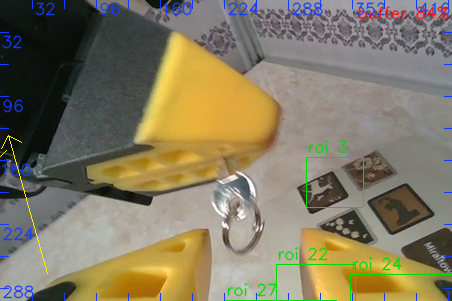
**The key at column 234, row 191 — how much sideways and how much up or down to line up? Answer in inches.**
left: 0.3 inches / up: 0.3 inches

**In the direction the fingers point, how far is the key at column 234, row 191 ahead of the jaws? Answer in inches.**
about 0.6 inches

